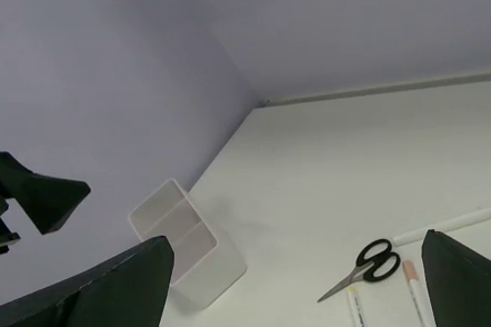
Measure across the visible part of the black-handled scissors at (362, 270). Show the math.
Physical span ≈ 10.1 cm
Opposite edges: (325, 293), (394, 251)
Span in pixels = sqrt((394 - 325)^2 + (293 - 251)^2) = 81 px
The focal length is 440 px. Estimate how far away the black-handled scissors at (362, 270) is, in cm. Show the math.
Distance from the camera = focal length * physical span / span in pixels = 440 * 10.1 / 81 = 54.9 cm
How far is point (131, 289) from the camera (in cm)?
11.6
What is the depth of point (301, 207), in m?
0.694
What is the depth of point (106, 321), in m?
0.102
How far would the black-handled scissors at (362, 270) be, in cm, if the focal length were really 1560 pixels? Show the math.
Distance from the camera = focal length * physical span / span in pixels = 1560 * 10.1 / 81 = 194.5 cm
